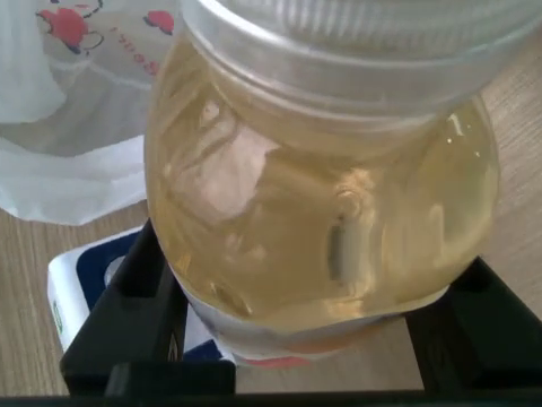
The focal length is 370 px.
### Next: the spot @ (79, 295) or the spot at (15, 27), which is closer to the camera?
the spot @ (79, 295)

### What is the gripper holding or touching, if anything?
A clear jar of pale yellow liquid

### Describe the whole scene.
A clear jar with a silvery lid and pale yellow liquid inside sits between black gripper fingers above a wood-grain surface. A whitish plastic bag with red printing lies at the upper left. Below the bag is a partly hidden white and dark blue object.

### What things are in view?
Jar with silvery lid, plastic bag, white and dark blue object, black gripper, wooden surface

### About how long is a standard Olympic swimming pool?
50 metres

